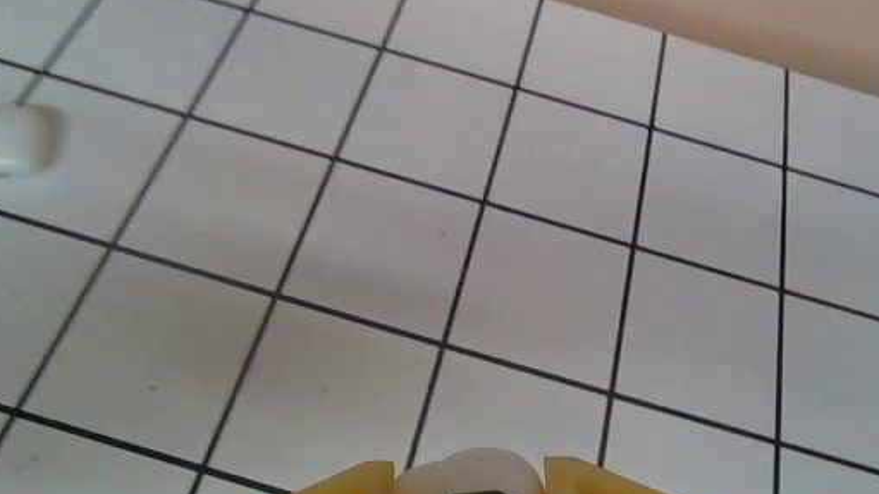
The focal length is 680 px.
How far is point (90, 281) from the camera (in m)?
0.378
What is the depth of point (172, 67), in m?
0.453
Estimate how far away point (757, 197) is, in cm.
46.6
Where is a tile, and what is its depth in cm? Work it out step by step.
Position in the image: (143, 369)
Endpoints: (119, 438), (175, 270)
Apparent size = sqrt((175 - 119)**2 + (438 - 270)**2) = 177 px
Real size ~ 9.5 cm
Depth = focal length * real size / apparent size = 680 * 9.5 / 177 = 36.5 cm
